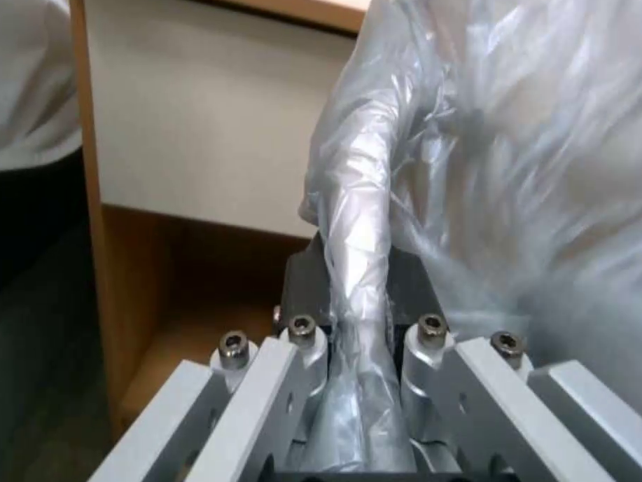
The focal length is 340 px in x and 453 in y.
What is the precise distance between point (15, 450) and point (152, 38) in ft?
1.353

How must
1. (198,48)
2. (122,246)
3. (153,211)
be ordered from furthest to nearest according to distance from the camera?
(122,246)
(153,211)
(198,48)

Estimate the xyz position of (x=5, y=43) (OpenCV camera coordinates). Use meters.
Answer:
(-0.260, -0.122, 0.275)

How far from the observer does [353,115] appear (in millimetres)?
126

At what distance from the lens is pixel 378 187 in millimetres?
115

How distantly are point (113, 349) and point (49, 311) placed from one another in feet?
0.476

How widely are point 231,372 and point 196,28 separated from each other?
248 millimetres

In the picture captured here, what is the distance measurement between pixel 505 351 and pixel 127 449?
88 millimetres

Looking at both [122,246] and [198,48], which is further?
[122,246]

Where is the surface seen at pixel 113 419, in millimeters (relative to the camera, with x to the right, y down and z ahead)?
(-253, 163, 410)

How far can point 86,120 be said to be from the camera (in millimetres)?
293

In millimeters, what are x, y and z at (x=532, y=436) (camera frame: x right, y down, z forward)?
(39, 27, 63)

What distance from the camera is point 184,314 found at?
54.4cm

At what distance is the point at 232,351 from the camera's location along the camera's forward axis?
0.092 meters

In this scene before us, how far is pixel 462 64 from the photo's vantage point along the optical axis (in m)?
0.144

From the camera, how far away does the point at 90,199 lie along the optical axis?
319 mm

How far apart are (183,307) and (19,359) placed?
8.22 inches

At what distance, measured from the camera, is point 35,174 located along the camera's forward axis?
0.316m

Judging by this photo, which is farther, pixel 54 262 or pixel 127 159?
pixel 54 262

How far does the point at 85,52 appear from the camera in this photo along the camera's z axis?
0.275 m

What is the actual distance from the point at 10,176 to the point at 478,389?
37.7cm

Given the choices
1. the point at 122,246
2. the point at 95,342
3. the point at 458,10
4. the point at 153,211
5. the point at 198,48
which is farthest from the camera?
the point at 95,342

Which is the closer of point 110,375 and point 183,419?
point 183,419
